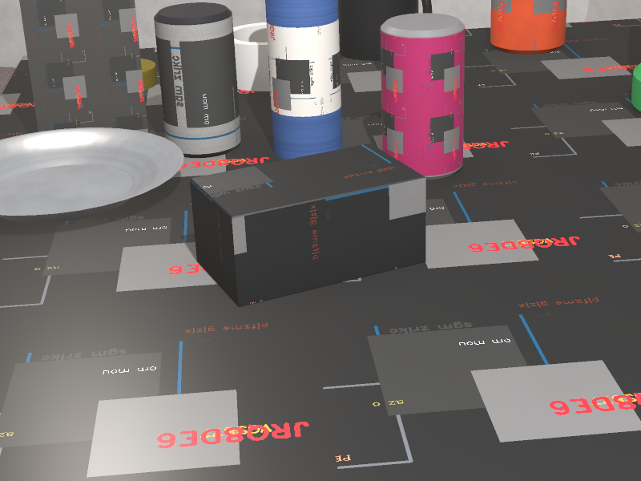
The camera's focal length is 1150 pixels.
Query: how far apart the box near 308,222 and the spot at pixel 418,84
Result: Roughly 208 millimetres in a straight line.
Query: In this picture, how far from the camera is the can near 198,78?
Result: That's 964 millimetres.
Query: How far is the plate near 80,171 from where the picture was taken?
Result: It's roughly 965 millimetres from the lens.
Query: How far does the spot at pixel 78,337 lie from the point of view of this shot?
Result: 707 millimetres.
